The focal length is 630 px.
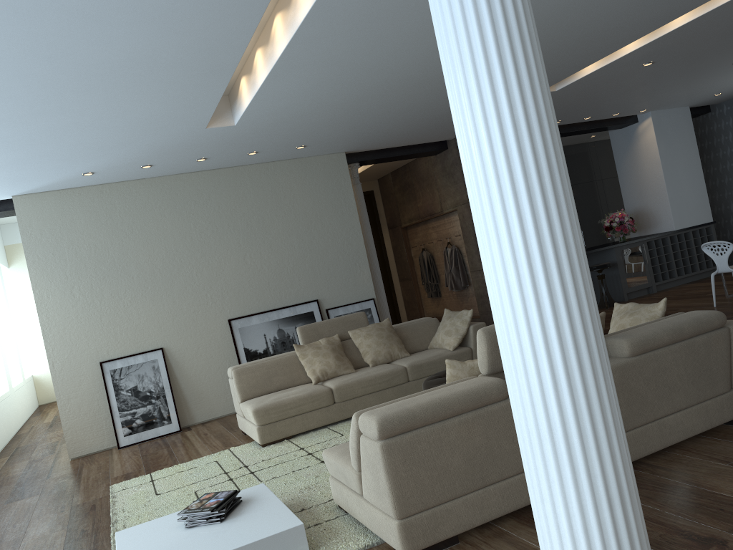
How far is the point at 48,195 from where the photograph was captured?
7.15 metres

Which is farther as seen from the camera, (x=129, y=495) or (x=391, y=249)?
(x=391, y=249)

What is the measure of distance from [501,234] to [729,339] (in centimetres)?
346

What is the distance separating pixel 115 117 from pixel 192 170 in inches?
102

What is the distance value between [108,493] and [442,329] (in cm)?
353

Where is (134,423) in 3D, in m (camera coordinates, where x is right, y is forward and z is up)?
(-2.63, 7.18, -1.68)

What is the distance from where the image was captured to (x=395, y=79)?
18.7ft

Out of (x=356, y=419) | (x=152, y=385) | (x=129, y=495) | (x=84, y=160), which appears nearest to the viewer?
(x=356, y=419)

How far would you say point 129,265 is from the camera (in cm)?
743

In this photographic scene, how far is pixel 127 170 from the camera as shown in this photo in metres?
6.99

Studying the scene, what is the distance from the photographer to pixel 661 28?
6146mm

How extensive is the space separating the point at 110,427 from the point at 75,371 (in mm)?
746

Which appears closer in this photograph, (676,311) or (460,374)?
(460,374)

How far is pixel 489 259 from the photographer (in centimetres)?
105

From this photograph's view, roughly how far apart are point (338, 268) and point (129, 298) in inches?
103

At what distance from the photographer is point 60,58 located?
3.79 metres

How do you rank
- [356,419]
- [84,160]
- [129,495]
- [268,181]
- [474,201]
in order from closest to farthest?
[474,201]
[356,419]
[129,495]
[84,160]
[268,181]

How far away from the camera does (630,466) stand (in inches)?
41.2

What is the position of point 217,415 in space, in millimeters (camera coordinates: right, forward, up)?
(-1796, 7675, -1692)

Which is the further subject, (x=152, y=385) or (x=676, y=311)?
(x=676, y=311)

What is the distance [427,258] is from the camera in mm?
10852

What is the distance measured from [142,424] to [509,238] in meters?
7.01

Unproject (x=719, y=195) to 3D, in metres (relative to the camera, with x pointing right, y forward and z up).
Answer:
(6.61, 11.90, 1.48)
